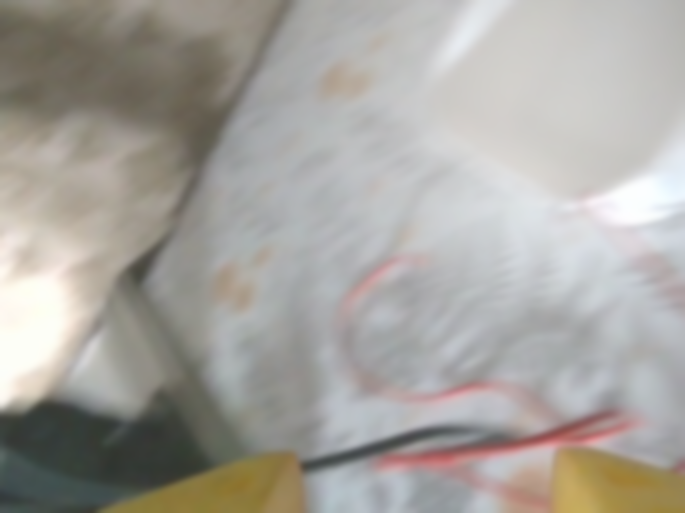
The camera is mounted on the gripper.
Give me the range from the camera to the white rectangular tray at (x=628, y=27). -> 0.338 metres
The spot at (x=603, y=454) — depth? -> 0.084 metres
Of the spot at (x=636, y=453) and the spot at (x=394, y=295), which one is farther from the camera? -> The spot at (x=394, y=295)
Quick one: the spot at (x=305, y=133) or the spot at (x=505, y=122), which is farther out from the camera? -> The spot at (x=305, y=133)
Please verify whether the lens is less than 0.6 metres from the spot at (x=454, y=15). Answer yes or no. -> Yes
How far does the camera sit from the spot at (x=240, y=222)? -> 0.596 metres
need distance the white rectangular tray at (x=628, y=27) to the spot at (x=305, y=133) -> 0.295 metres
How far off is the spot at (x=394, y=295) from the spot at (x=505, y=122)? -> 0.131 metres
